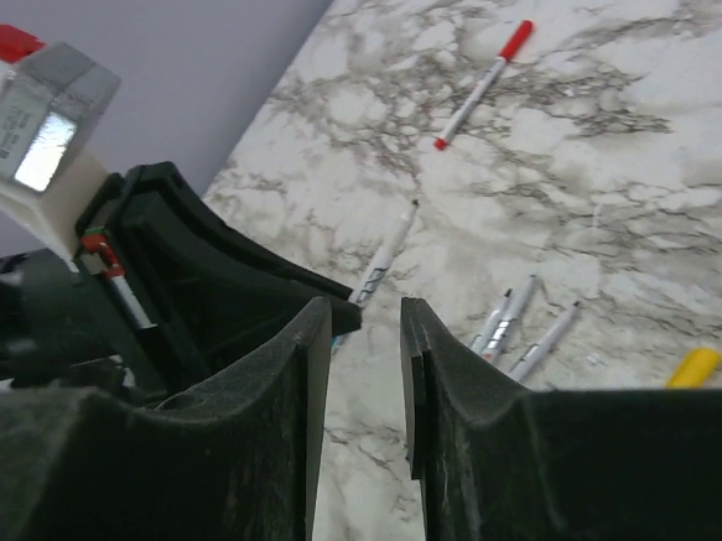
If the yellow cap @ (701, 362) and the red cap @ (13, 45) traded places, would the red cap @ (13, 45) then be on the right or left of the yellow cap @ (701, 362) in the photo?
right
Sorting the yellow cap @ (701, 362) and the red cap @ (13, 45) by pixel x in descending order, which comes first, the red cap @ (13, 45) or the yellow cap @ (701, 362)?
the yellow cap
If both were the same real size, which would look bigger in the photo: the yellow cap @ (701, 362) or the red cap @ (13, 45)?
the red cap
With y measured upward from the image's bottom edge, which of the red cap @ (13, 45) or the yellow cap @ (701, 362) comes first when sorting by y ascending?
the yellow cap
